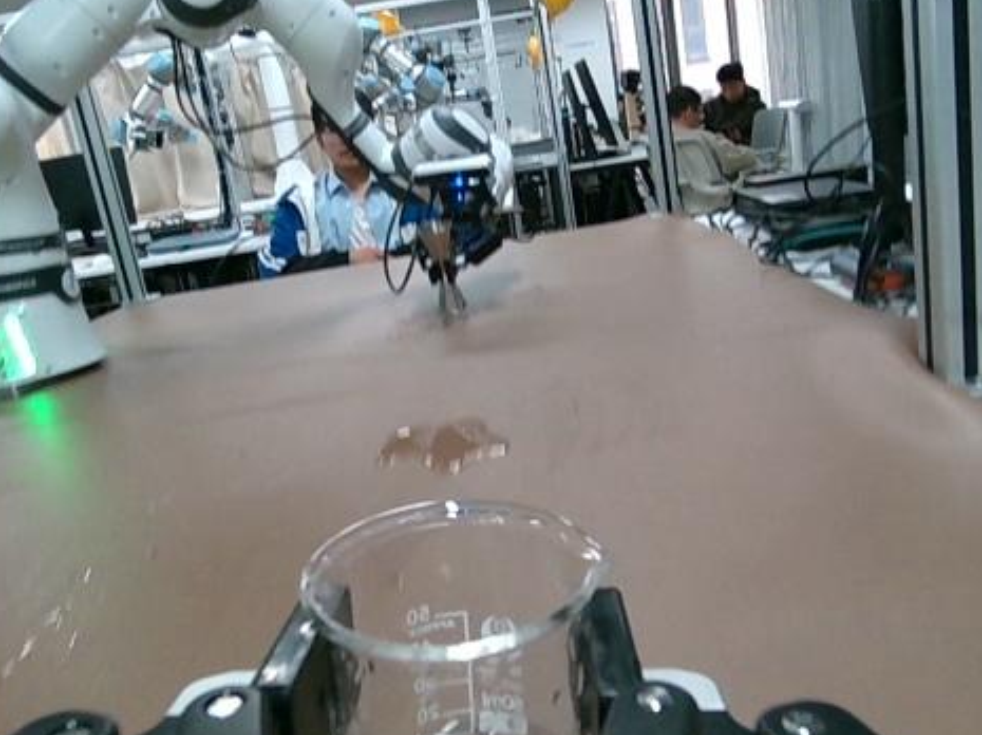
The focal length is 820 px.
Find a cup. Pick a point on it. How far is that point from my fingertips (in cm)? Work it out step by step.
Where the fingertips would meet: at (464, 624), depth: about 16.4 cm
Cup: at (459, 729), depth: about 13.0 cm
Ahead = object depth - fingertip depth = 13.0 - 16.4 = -3.4 cm
Right of the fingertips: about 0.1 cm
Down from the fingertips: about 0.5 cm
Distance = sqrt(ahead^2 + right^2 + down^2) = sqrt((-3.4)^2 + 0.1^2 + 0.5^2) = 3.4 cm
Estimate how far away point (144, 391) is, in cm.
96.2
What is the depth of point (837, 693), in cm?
31.7
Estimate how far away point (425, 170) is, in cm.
105.2
